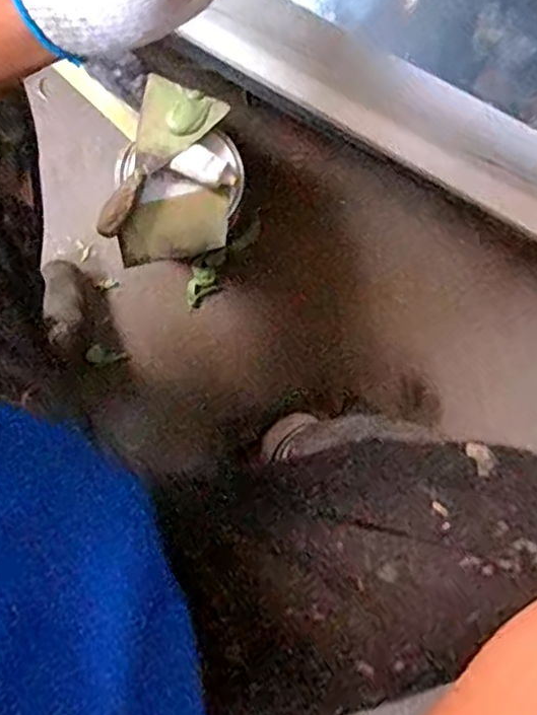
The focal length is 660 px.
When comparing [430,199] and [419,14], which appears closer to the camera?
[419,14]

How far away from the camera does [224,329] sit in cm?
88.9

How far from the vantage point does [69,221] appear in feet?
2.74

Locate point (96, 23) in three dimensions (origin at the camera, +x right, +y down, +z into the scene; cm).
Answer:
(-6.9, -13.6, 24.4)

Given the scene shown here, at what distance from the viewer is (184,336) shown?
0.88m

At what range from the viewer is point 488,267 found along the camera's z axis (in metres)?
0.86

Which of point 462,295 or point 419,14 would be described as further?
point 462,295

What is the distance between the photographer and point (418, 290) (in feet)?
2.88

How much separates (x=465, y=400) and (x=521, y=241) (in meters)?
0.20

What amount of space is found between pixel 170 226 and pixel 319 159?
0.24 metres

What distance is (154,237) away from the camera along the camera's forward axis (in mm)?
714

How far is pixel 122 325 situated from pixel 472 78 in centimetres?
67.3

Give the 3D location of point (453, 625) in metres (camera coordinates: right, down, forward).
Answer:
(0.104, 0.150, 0.446)

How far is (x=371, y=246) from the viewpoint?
0.88m

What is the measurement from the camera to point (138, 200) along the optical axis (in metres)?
0.71

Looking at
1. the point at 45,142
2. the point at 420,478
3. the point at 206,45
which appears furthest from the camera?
the point at 45,142

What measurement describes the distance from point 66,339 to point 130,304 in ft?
0.35

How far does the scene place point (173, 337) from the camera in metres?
0.88

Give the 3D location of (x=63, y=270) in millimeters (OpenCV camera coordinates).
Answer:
(-266, -114, 825)

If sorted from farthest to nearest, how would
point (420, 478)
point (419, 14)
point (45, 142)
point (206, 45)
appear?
point (45, 142)
point (206, 45)
point (420, 478)
point (419, 14)

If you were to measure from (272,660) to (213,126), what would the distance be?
522 mm

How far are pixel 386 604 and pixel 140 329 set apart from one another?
505mm

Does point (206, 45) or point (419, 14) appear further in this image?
point (206, 45)
